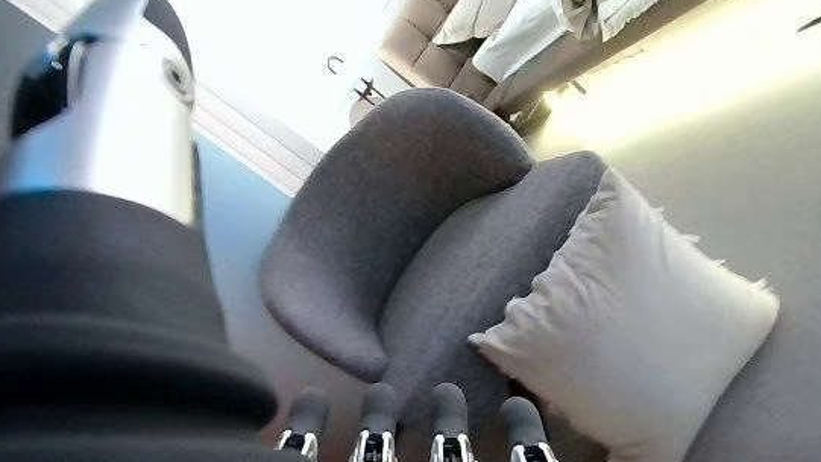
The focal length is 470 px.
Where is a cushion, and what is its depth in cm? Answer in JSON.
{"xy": [635, 330], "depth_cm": 76.0}
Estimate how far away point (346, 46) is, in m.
2.42
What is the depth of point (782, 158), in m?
1.02
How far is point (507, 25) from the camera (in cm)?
224.0
